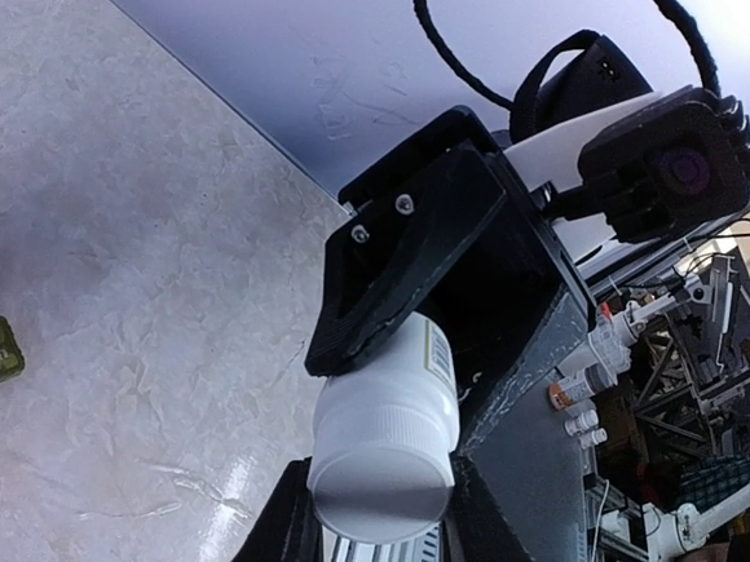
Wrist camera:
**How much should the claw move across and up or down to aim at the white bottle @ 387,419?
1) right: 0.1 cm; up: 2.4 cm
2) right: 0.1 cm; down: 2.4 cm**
1) right: 0.1 cm; up: 2.4 cm

